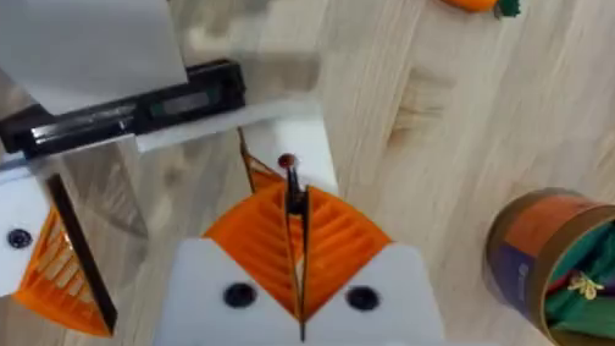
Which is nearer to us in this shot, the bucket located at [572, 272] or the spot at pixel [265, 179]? spot at pixel [265, 179]
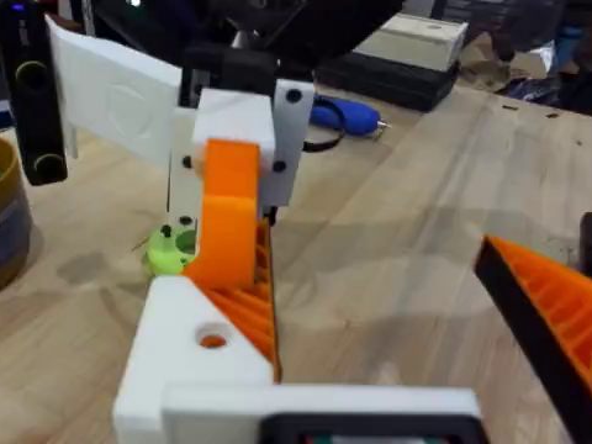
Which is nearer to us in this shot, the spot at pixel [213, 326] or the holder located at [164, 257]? spot at pixel [213, 326]
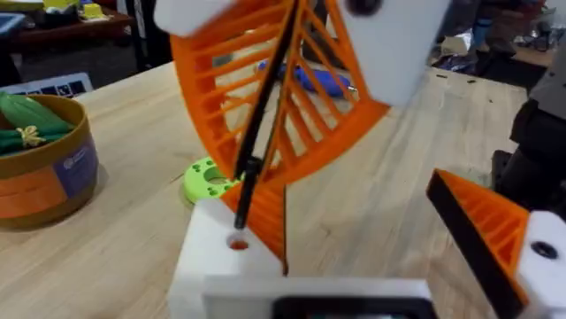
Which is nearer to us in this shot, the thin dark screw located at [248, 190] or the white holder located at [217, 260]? white holder
